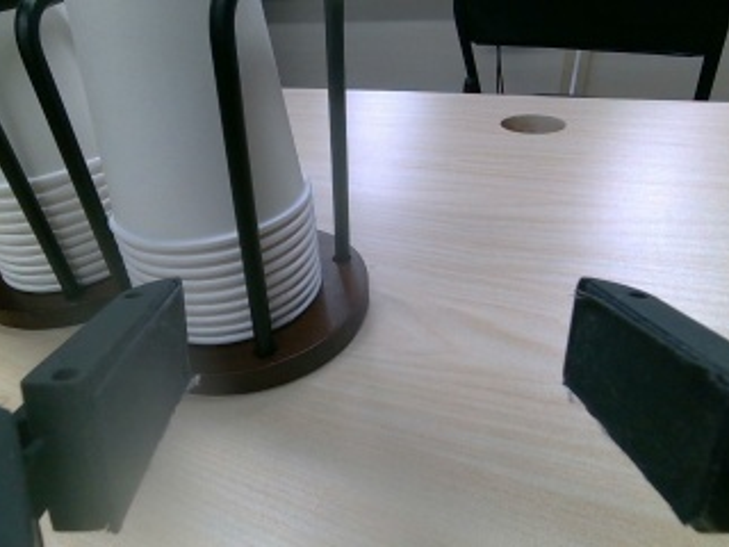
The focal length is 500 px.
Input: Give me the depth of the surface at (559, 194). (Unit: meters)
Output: 0.297
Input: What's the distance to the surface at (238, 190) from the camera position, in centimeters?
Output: 14.3
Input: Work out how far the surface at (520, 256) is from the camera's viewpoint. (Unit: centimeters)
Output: 24.3
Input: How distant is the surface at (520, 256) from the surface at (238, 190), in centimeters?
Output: 15.1
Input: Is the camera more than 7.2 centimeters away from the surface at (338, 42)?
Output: Yes
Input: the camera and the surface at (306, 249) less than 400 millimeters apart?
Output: Yes
